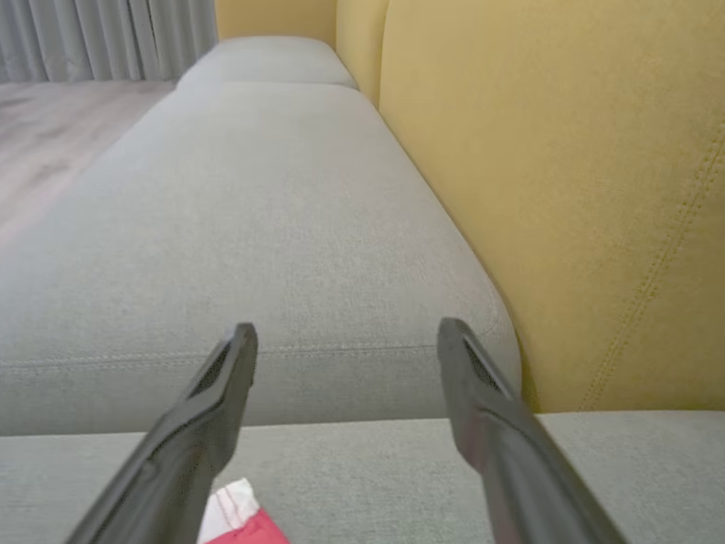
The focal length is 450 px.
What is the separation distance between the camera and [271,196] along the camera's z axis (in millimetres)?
556

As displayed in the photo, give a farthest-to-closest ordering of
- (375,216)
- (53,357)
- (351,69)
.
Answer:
(351,69) → (375,216) → (53,357)

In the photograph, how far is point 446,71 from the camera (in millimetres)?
729

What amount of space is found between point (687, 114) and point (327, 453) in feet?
1.026

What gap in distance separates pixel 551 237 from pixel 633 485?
9.30 inches

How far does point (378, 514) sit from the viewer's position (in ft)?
0.712

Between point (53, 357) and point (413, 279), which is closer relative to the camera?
point (53, 357)

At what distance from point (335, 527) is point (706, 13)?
0.373m

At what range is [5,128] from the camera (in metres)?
2.019

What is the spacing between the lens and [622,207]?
1.145 feet

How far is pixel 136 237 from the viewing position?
460 mm

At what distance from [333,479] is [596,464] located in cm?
15.3

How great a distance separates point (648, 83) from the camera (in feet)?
1.065

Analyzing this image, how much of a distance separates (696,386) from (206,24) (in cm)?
335.0

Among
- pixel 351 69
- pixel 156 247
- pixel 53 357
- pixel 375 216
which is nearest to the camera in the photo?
pixel 53 357

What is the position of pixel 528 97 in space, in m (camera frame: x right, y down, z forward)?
(0.167, -0.176, 0.474)

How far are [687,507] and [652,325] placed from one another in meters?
0.157

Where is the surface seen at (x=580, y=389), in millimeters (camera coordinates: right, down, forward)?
(196, 106, 410)

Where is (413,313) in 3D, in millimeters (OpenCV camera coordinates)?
(46, 38, 412)

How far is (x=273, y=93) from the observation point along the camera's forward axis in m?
1.088

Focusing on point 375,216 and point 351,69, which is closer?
point 375,216

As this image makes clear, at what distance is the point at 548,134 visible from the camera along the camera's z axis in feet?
1.434
